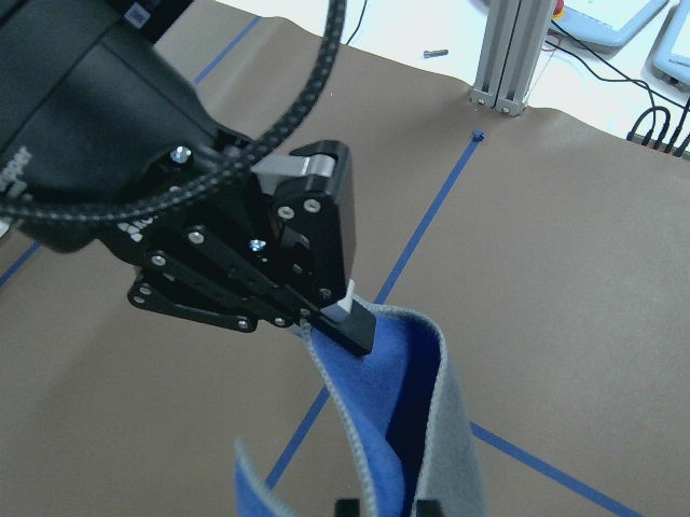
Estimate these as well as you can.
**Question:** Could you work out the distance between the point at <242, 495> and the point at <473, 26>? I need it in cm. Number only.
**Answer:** 77.7

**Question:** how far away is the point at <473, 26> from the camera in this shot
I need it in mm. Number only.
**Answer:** 787

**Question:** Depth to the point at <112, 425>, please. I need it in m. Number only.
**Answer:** 0.488

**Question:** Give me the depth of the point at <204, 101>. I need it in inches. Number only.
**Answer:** 27.3

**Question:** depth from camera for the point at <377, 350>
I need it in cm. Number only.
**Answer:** 23.1

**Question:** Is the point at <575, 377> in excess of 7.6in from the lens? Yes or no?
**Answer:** yes

